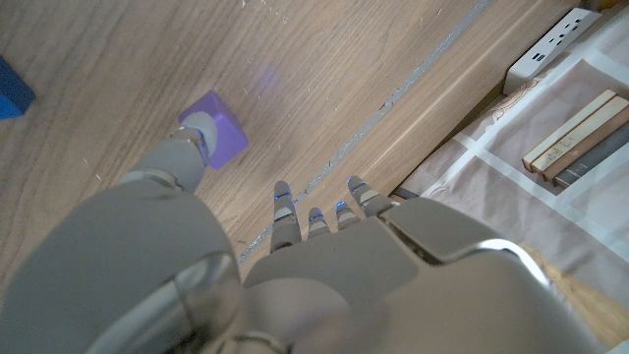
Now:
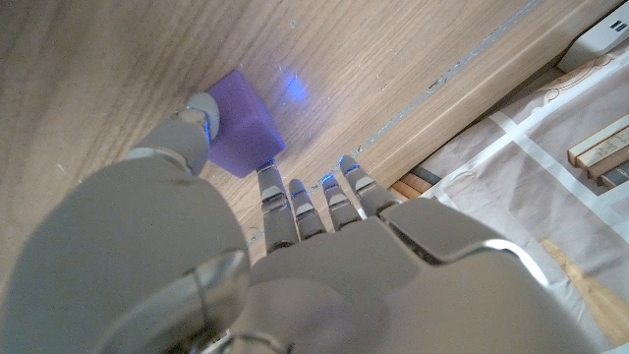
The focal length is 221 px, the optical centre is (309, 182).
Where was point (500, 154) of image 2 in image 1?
[467, 168]
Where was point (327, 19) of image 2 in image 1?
[275, 57]
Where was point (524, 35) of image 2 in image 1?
[452, 67]
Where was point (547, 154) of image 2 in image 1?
[506, 164]
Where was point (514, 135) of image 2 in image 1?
[475, 150]
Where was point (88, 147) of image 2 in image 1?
[106, 147]
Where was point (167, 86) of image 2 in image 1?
[163, 102]
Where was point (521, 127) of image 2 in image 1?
[479, 143]
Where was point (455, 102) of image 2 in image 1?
[412, 123]
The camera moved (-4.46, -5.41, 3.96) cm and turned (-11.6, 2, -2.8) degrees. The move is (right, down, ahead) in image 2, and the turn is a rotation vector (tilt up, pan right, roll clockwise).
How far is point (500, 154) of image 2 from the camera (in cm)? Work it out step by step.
Match in image 1: (467, 168)
Lens distortion: small
Corrected for the turn = (467, 168) rotated by (11.6, -2, 2.8) degrees = (462, 131)
Disparity in x = 462 - 500 = -38 px
Pixels from centre = 462 - 309 = 153 px
Depth = (focal length * move right - pixels from centre * move ahead) / disparity = (221 * (-4.46) - 153 * 3.96) / (-38) = (-985.66 - 605.88) / (-38) = -1591.54 / (-38) = 41.9 cm
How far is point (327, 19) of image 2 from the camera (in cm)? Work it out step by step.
Match in image 1: (275, 57)
Lens distortion: small, but non-square pixels can throw off triangulation
Depth ≈ 14.3 cm
